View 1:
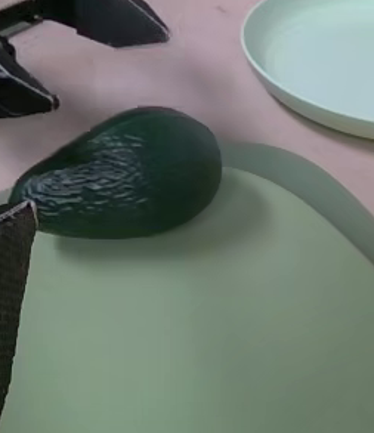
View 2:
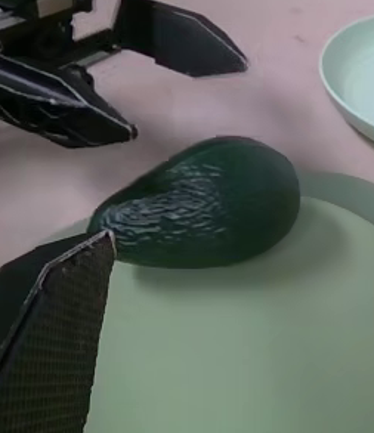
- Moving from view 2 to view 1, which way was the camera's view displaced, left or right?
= right
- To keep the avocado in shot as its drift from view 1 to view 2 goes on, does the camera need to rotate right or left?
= right
